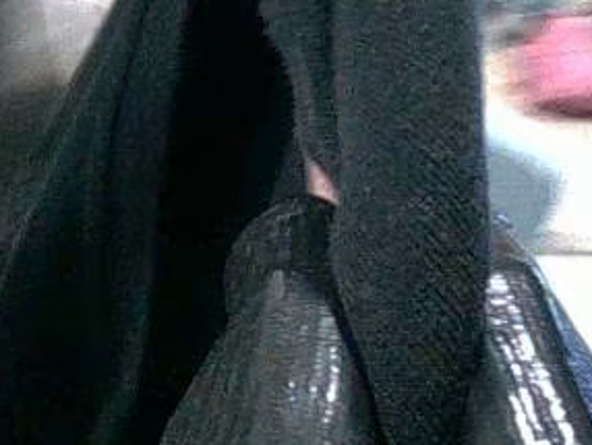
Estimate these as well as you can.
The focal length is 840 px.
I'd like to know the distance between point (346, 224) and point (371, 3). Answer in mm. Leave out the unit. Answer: 18
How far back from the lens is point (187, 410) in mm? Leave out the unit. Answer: 62
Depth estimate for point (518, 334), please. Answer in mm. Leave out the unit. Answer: 61
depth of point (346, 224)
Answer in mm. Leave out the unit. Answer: 66
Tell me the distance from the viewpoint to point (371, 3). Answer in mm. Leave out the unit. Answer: 66
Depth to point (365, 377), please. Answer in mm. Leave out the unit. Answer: 64
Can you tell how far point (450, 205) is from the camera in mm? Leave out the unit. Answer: 62
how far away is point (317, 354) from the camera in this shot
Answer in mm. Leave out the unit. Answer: 62
